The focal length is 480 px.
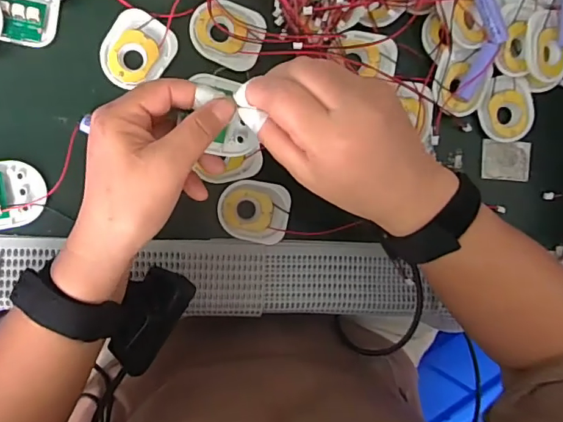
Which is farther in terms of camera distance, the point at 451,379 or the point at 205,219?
the point at 451,379

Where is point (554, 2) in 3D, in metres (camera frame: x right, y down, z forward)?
(0.220, -0.169, 0.397)

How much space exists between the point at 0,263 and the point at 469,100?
395mm

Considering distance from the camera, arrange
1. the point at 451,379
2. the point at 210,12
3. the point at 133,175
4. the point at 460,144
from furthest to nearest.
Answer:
the point at 451,379 > the point at 460,144 > the point at 210,12 > the point at 133,175

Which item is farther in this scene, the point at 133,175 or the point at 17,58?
the point at 17,58

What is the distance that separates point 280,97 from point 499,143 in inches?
10.46

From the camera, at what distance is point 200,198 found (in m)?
0.310

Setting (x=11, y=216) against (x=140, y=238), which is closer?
(x=140, y=238)

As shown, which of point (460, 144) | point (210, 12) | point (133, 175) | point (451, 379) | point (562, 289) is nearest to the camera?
point (133, 175)

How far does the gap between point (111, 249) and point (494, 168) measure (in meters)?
0.334

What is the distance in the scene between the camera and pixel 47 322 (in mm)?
263

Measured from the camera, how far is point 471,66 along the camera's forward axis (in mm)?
404

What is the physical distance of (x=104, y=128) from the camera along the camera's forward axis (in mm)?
256

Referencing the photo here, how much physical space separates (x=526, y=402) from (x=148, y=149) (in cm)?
28.3

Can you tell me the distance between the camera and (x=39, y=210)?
35.2cm

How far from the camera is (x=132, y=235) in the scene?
0.261m

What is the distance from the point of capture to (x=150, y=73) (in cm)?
36.3

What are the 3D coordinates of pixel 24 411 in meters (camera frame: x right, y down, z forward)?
(-0.154, 0.120, 0.278)

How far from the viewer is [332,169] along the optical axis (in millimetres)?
262

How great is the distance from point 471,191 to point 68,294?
25.0 cm

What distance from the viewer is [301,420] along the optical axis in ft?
0.998

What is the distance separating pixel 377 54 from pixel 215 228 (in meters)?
0.195

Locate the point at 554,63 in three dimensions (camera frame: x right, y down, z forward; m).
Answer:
(0.228, -0.124, 0.412)
